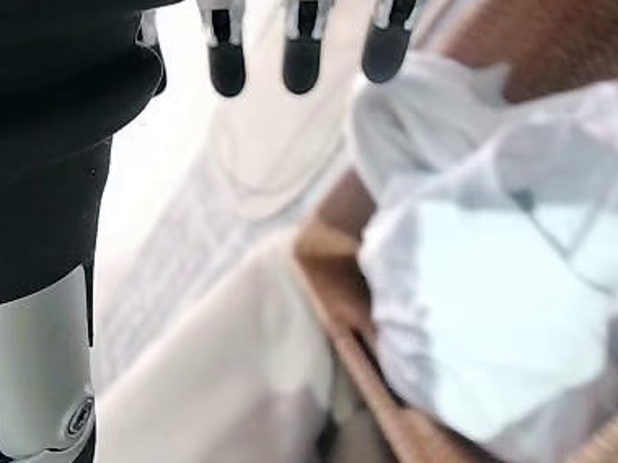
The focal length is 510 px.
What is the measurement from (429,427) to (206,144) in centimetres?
89.3

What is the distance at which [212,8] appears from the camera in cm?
14.2

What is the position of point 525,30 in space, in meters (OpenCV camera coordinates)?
(0.173, -0.164, 0.443)

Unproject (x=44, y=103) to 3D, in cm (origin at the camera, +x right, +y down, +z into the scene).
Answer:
(-2.6, -1.3, 4.7)

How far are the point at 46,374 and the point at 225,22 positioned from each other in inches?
4.56

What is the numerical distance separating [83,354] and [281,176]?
0.853 metres

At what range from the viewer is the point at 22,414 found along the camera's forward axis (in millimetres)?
65

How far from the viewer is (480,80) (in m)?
0.424

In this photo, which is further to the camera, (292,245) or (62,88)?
(292,245)

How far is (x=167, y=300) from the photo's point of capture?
1.088 metres

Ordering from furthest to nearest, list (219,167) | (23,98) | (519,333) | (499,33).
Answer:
(219,167) → (499,33) → (519,333) → (23,98)

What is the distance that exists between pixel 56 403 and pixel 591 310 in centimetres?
31.5

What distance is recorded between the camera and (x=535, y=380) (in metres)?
0.339

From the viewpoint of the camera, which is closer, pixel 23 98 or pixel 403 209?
pixel 23 98

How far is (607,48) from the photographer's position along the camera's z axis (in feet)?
1.469

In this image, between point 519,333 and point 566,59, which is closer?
point 519,333

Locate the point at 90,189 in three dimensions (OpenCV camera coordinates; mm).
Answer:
(-26, -5, 59)

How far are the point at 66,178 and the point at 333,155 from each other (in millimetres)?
795

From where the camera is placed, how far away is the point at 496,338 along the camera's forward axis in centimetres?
34.2

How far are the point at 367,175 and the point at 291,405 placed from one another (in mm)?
192

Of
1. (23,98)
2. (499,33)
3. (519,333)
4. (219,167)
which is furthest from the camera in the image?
(219,167)

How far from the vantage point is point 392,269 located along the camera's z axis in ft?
1.242

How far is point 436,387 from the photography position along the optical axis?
1.228ft
